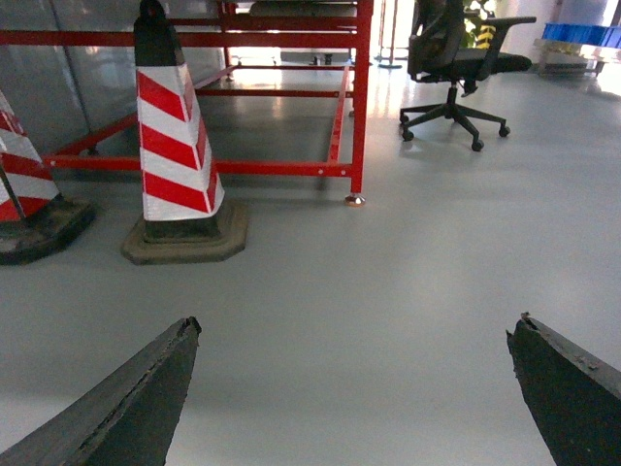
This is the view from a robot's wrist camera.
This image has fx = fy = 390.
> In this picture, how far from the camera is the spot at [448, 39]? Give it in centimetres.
183.6
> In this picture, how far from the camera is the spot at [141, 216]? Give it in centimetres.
132.7
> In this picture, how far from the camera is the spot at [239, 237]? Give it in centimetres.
120.8
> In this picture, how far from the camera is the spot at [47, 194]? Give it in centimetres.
123.1
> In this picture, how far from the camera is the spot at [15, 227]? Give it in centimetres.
114.5
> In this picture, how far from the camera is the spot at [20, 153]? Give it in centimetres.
114.4
